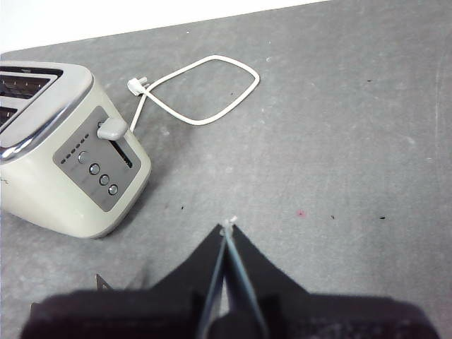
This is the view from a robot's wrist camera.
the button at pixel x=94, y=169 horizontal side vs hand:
left
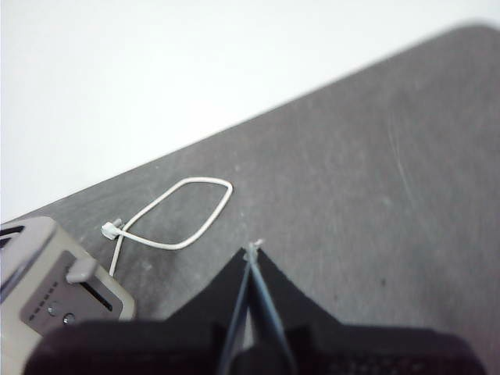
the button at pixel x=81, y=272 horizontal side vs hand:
left
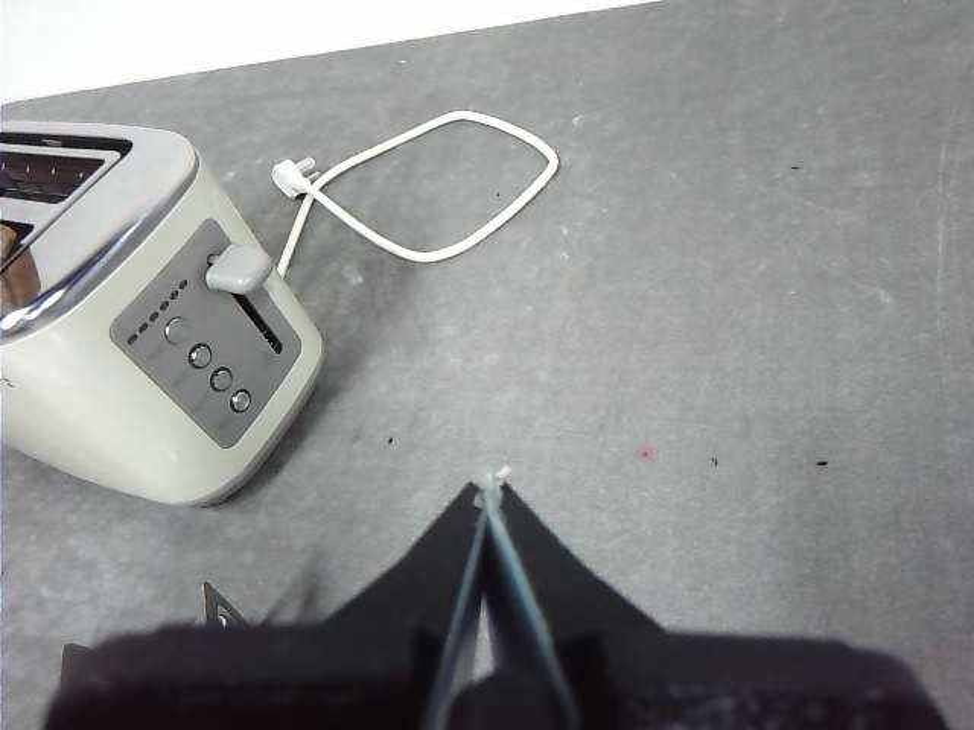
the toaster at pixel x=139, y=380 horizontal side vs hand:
left
